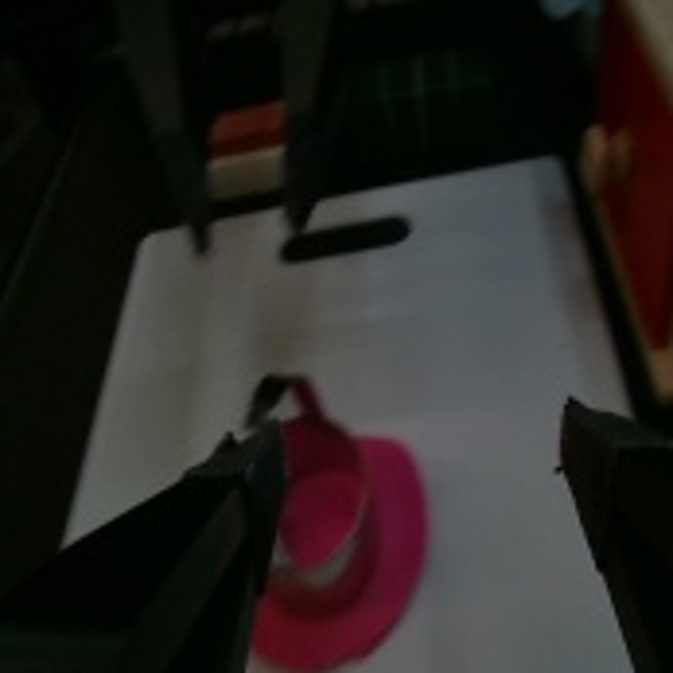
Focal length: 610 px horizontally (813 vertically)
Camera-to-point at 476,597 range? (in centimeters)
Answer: 23.7 cm
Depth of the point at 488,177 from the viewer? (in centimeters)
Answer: 38.3 cm
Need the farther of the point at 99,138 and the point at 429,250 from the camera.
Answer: the point at 99,138
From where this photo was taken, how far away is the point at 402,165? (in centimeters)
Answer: 41.0 cm
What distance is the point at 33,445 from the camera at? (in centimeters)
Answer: 34.5 cm
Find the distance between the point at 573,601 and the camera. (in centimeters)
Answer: 22.6 cm
